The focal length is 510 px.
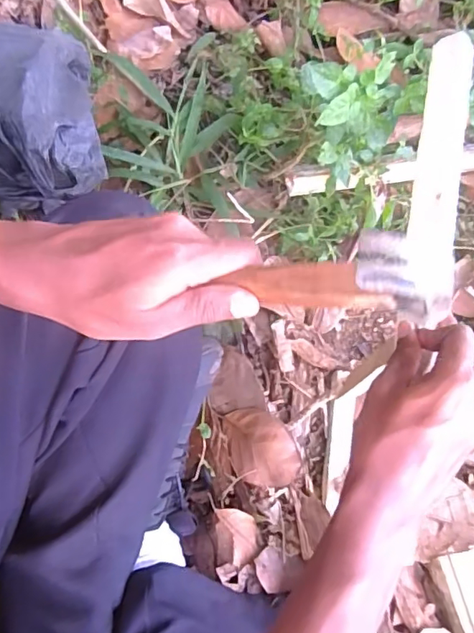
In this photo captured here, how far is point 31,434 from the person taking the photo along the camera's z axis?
0.41 m

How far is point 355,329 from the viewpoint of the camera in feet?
2.03

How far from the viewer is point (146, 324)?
0.28 metres

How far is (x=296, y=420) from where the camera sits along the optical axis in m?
0.57

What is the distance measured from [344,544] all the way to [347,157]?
36.0cm

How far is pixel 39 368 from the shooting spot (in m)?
0.40

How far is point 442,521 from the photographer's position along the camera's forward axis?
1.695ft

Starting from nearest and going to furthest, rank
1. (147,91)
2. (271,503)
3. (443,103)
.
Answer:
1. (443,103)
2. (271,503)
3. (147,91)

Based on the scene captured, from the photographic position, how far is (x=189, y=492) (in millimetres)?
553

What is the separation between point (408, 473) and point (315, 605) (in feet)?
0.29

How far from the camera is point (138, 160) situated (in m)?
0.58

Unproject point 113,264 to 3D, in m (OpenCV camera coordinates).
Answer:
(-0.066, -0.028, 0.277)

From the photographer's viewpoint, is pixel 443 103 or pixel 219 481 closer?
pixel 443 103

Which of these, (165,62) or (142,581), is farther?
(165,62)

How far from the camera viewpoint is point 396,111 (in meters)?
0.58

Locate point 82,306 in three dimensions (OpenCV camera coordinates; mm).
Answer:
(-83, -5, 281)

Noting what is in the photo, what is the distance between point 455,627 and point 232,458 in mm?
269

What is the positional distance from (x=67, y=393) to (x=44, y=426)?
0.111 feet

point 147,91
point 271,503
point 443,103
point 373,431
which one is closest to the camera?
point 373,431

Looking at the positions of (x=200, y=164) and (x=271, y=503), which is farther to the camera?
(x=200, y=164)

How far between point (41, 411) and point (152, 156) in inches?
12.97

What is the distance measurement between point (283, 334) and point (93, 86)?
36.8cm

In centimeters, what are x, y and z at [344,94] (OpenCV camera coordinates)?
(9.2, -19.0, 43.7)
